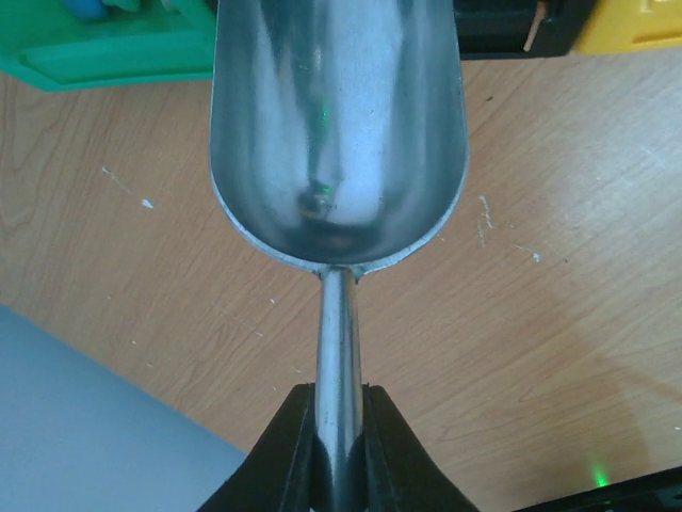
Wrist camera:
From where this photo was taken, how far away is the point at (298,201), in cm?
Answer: 11.0 cm
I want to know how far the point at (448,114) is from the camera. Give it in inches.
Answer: 4.2 in
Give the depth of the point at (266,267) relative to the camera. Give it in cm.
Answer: 28.5 cm
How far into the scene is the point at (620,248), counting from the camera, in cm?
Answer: 21.9 cm
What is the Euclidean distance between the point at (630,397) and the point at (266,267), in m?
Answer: 0.261 m
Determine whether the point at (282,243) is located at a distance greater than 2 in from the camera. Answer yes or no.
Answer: Yes
